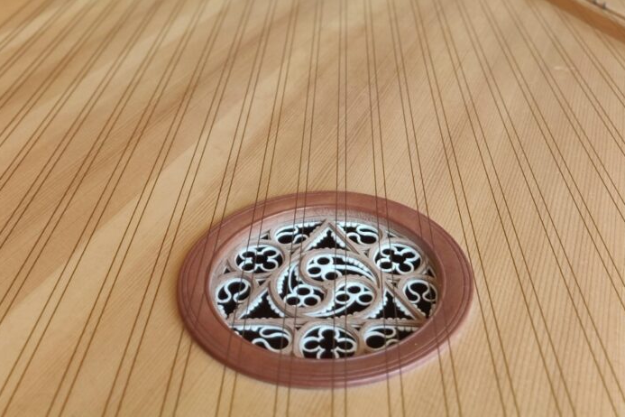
The range from the camera to the surface at x=252, y=267 is three hundred forty-nine millimetres.
Of the two, the surface at x=526, y=204 and the surface at x=76, y=320, the farther is the surface at x=526, y=204.
The range from the camera to the inlaid circle around rosette @ x=325, y=289 is three hundred thirty-seven millimetres.
The vector from the surface at x=423, y=219 to the inlaid circle around rosette @ x=325, y=289 has a length of forty-eight millimetres.
Looking through the camera, the surface at x=423, y=219 is about three hundred sixty-five millimetres away.
